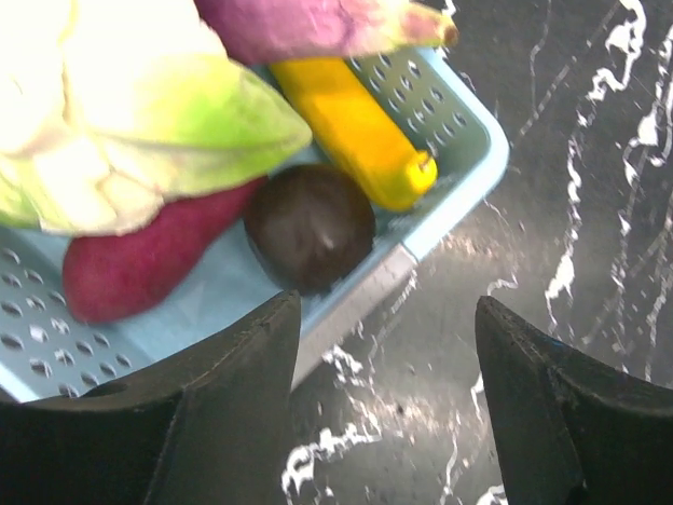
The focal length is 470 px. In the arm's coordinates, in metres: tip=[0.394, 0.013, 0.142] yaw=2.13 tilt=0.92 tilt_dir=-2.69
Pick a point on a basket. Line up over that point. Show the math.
Basket: pixel (46, 356)
Going straight down, the gripper lands at: (372, 297)
Offset right in the image ~ -0.134 m
Offset up in the image ~ -0.025 m
Image right, in the arm's axes = (cos(yaw), sin(yaw)) = (cos(2.13), sin(2.13)) = (-0.531, 0.848)
Image up, in the arm's axes = (-sin(yaw), cos(yaw)) = (-0.848, -0.531)
Move = offset right * image right + offset up * image up = -0.134 * (-0.531, 0.848) + (-0.025) * (-0.848, -0.531) = (0.092, -0.100) m
Target = tip + move = (0.394, 0.013) + (0.092, -0.100) = (0.486, -0.087) m
Distance to move = sqrt(0.092**2 + (-0.100)**2) = 0.136 m
Lined up to begin with (within 0.02 m)? 0.136 >= 0.02, so no
